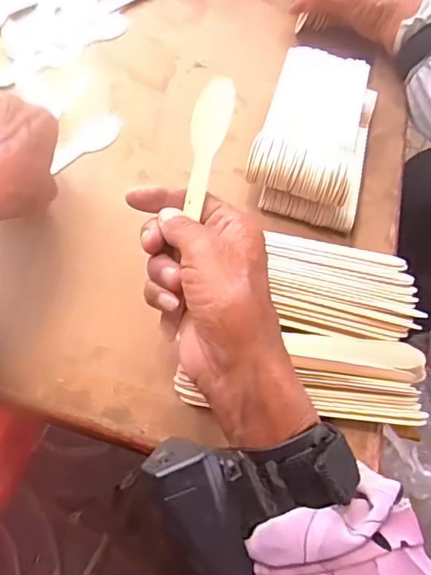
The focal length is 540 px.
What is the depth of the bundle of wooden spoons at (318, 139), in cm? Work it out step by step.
Edges: (329, 52), (295, 219)
Actual size: about 14.5 cm
Apparent size = sqrt((329 - 295)^2 + (219 - 52)^2) = 170 px
Depth = focal length * actual size / apparent size = 540 * 14.5 / 170 = 46.1 cm
